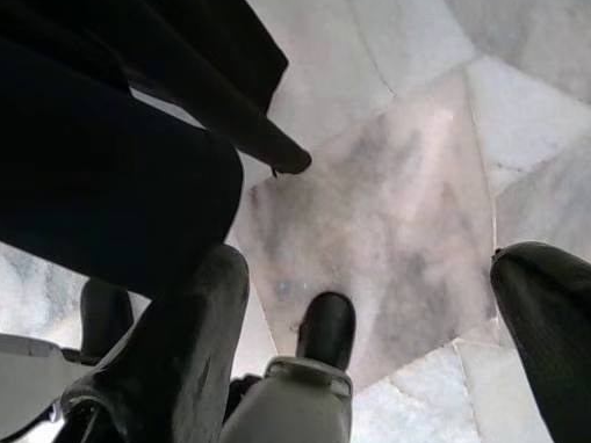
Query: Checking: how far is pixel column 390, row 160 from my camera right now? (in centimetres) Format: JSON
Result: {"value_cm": 63.0}
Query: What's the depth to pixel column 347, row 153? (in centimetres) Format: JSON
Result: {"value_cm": 63.5}
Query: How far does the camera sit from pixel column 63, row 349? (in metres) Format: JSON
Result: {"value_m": 0.515}
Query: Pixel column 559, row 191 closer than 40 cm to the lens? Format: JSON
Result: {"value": false}
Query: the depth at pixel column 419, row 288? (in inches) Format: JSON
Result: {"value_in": 24.2}
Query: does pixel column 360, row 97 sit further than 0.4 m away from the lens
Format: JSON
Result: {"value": true}
